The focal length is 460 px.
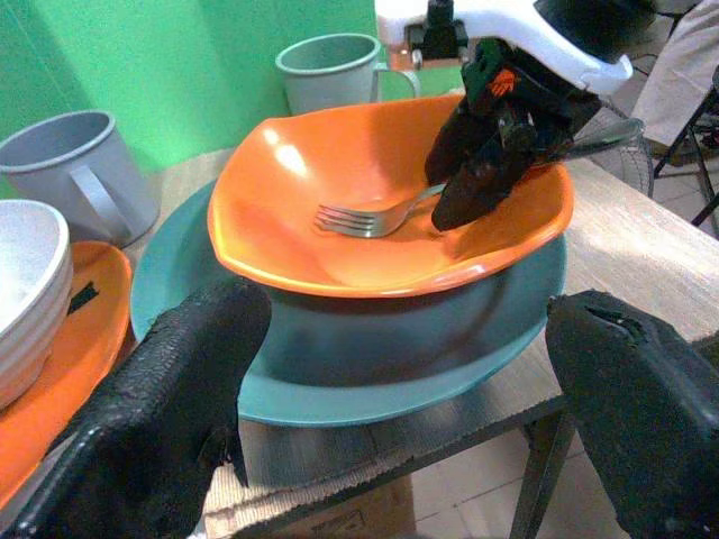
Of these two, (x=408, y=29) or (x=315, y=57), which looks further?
(x=315, y=57)

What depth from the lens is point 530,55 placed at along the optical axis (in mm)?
179

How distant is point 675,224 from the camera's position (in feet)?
0.90

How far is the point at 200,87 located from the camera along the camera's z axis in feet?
1.28

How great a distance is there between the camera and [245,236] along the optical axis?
0.23m

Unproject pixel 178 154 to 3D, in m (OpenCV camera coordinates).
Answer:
(-0.169, -0.107, 0.420)

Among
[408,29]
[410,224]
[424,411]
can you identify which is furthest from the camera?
[410,224]

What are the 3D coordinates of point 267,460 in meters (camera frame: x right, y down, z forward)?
(-0.042, 0.084, 0.203)

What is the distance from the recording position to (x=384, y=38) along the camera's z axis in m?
0.17

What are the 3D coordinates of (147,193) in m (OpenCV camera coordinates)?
(-0.164, -0.059, 0.350)

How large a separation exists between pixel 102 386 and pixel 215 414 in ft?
0.06

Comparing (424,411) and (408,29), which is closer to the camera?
(408,29)

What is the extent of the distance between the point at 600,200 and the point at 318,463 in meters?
0.24

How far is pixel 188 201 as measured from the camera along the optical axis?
29.5 cm

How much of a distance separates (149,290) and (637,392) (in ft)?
0.78

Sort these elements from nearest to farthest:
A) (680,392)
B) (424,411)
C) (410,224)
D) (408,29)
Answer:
1. (680,392)
2. (408,29)
3. (424,411)
4. (410,224)

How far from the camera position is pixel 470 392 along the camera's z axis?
8.33 inches

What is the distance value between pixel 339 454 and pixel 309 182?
0.559 ft

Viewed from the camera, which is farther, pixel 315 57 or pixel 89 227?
pixel 315 57

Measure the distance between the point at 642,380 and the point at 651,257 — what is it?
22.4 centimetres

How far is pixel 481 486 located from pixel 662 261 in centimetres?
66.8

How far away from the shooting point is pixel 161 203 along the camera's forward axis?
0.38 m

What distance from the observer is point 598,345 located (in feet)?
0.26
